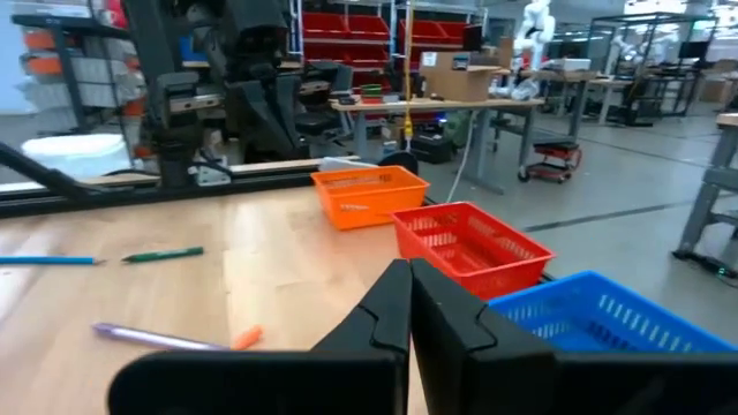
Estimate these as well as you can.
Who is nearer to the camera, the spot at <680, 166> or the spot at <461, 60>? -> the spot at <461, 60>
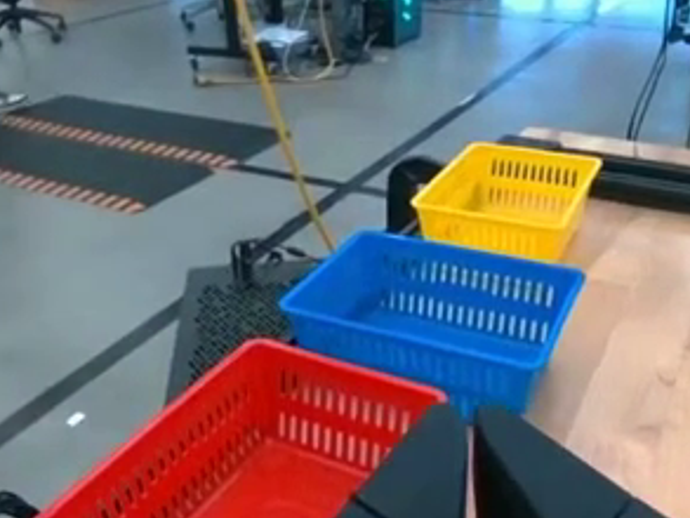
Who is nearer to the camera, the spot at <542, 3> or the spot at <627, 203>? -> the spot at <627, 203>
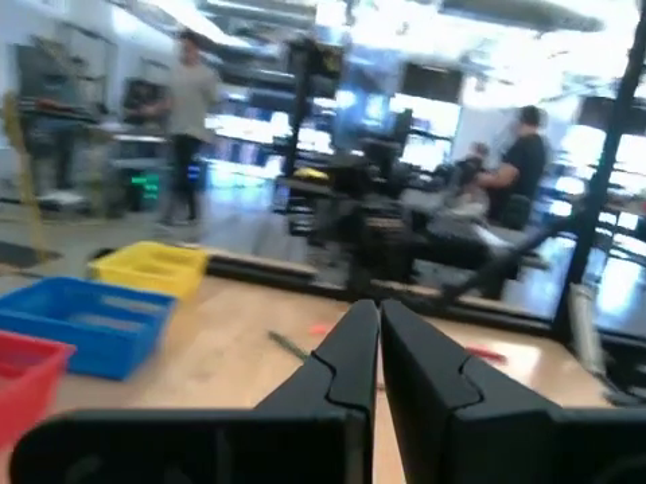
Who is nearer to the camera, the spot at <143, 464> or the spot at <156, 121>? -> the spot at <143, 464>
